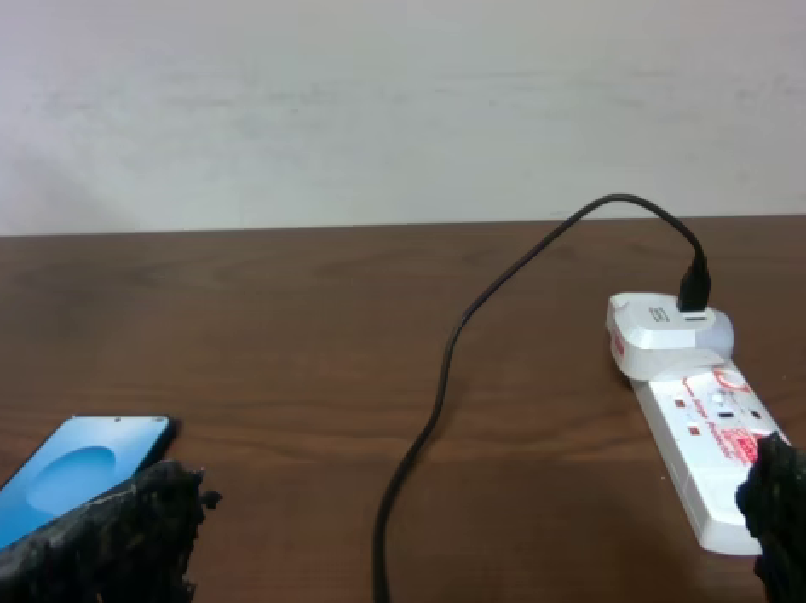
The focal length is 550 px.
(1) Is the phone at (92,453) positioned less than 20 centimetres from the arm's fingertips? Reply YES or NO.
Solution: NO.
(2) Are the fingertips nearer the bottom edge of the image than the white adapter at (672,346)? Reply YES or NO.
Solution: YES.
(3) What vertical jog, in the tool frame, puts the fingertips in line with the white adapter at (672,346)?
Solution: Down: 8.6 centimetres.
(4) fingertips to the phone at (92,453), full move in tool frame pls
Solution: Left: 21.6 centimetres, down: 14.3 centimetres, forward: 18.4 centimetres.
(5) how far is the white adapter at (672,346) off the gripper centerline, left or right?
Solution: Right: 12.5 centimetres.
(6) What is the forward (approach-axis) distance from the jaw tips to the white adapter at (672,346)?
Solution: 21.4 centimetres.
